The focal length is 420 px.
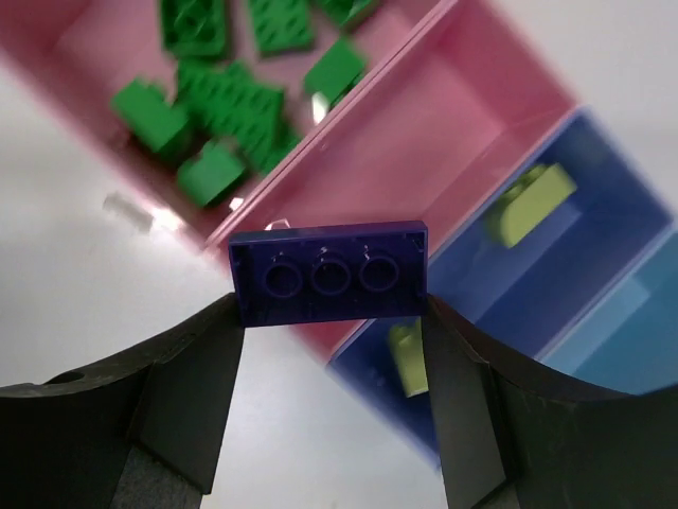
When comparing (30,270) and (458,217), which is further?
(30,270)

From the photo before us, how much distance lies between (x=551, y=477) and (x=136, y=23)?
10.98 inches

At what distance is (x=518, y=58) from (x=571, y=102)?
0.031m

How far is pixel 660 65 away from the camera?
0.263m

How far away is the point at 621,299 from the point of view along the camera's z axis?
27.3 centimetres

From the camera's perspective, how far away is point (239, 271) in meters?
0.132

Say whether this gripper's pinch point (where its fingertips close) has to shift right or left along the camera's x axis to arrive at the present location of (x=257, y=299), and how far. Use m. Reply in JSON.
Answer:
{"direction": "left", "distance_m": 0.024}

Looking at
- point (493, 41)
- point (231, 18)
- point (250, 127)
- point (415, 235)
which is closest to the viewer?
point (415, 235)

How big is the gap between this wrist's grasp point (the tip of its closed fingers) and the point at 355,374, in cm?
7.3

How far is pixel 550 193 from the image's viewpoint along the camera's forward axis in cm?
22.8

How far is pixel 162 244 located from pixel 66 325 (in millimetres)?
76

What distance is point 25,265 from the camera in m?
0.243

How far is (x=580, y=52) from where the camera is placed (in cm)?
25.8

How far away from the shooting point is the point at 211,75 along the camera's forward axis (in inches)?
8.34

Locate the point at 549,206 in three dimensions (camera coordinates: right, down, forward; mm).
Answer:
(111, -25, 229)

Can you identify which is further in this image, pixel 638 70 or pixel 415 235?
pixel 638 70

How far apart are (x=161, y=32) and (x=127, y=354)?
0.188m

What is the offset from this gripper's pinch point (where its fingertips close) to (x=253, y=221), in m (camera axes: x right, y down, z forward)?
(-0.040, -0.034, 0.052)

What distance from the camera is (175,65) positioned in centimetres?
23.5

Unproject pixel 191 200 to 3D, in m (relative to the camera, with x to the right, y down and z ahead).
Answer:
(-0.084, -0.027, 0.221)

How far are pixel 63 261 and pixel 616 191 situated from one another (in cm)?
30.7

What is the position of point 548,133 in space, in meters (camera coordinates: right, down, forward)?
(0.091, -0.054, 0.187)

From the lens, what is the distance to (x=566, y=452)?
54 millimetres

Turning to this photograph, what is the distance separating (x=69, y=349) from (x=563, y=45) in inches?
14.06

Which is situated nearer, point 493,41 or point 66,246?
point 493,41

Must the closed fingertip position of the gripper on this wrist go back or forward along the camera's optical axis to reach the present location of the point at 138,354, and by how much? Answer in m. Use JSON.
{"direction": "back", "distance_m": 0.060}

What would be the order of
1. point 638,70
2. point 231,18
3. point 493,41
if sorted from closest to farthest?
1. point 493,41
2. point 231,18
3. point 638,70
